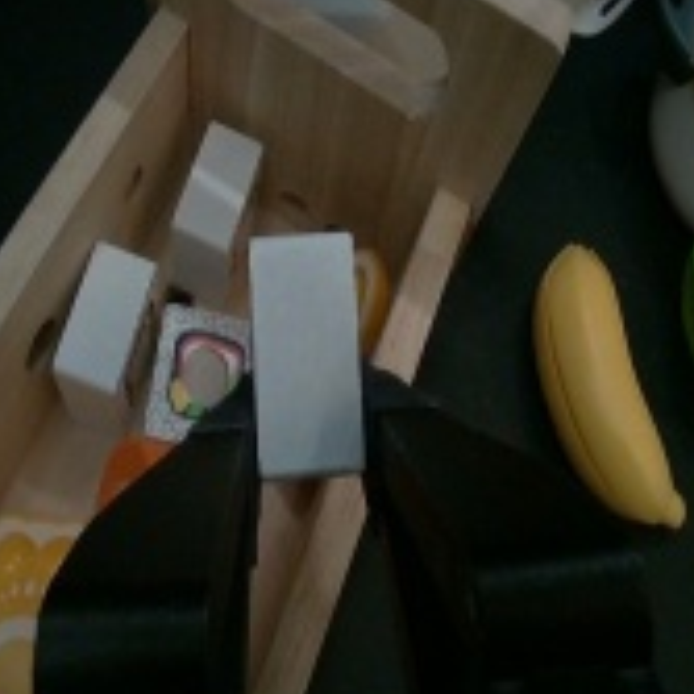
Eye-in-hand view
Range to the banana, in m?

0.249

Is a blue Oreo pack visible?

no

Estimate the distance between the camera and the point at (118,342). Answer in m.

0.190

